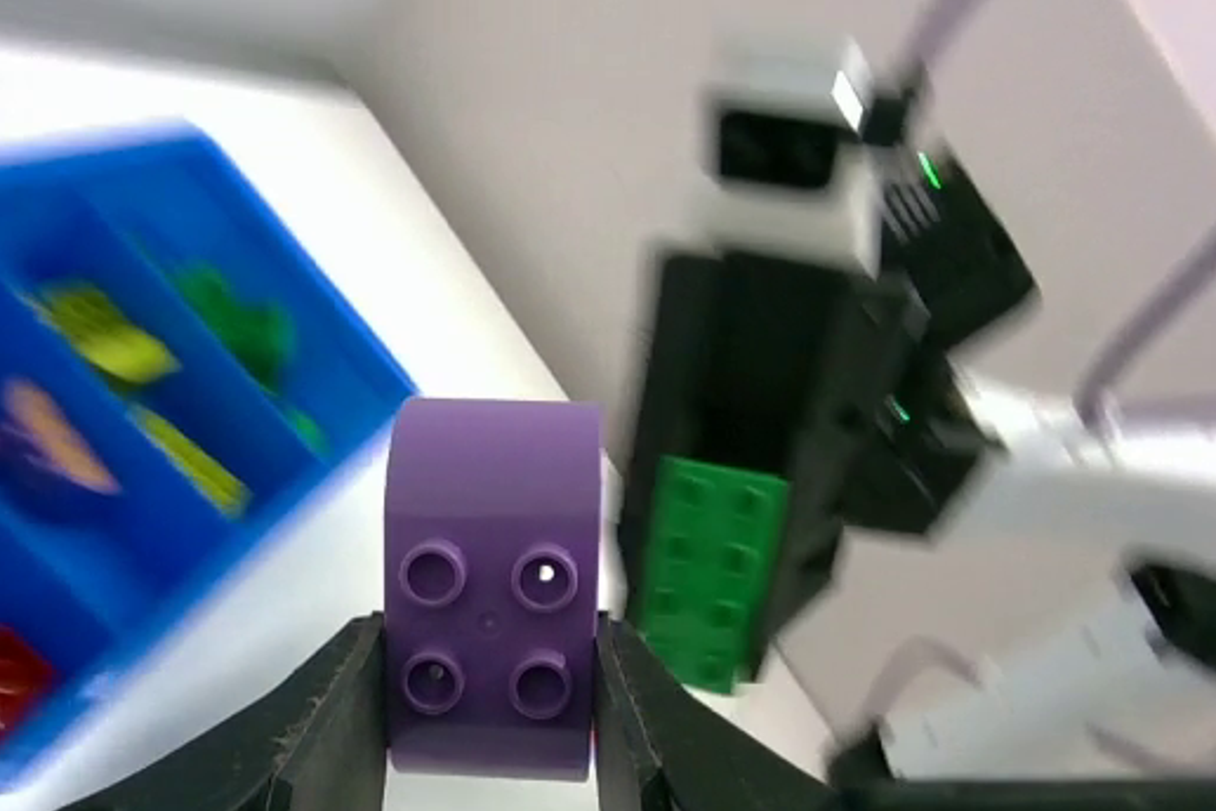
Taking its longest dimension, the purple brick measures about 58 millimeters.
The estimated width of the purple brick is 32 millimeters.
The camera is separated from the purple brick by 139 millimeters.
